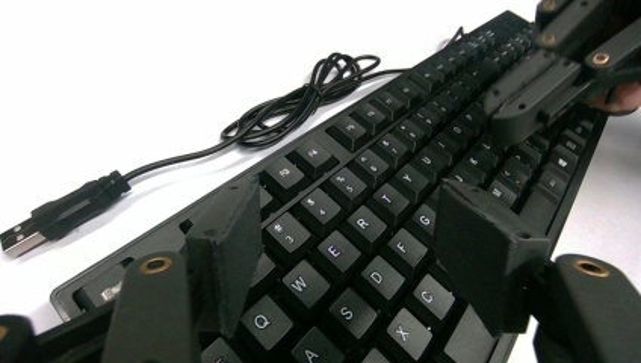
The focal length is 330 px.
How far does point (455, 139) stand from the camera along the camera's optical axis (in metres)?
0.189

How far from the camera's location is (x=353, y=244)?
0.137 metres

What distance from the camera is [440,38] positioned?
0.983ft

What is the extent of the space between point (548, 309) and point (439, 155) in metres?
0.124

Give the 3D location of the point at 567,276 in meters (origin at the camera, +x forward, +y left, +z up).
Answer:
(0.060, -0.046, -0.017)

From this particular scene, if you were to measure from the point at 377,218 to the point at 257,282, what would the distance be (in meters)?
0.058

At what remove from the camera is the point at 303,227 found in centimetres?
13.3

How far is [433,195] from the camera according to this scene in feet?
0.522

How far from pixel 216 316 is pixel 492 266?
0.202 ft

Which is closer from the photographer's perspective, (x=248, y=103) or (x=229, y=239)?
(x=229, y=239)

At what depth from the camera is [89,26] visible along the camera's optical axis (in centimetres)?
21.8

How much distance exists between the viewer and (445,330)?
0.126m

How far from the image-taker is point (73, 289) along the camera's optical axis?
104 millimetres

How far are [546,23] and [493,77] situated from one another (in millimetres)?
87

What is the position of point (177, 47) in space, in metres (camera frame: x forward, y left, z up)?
(0.223, 0.098, 0.092)

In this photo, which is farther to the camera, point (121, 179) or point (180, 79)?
point (180, 79)
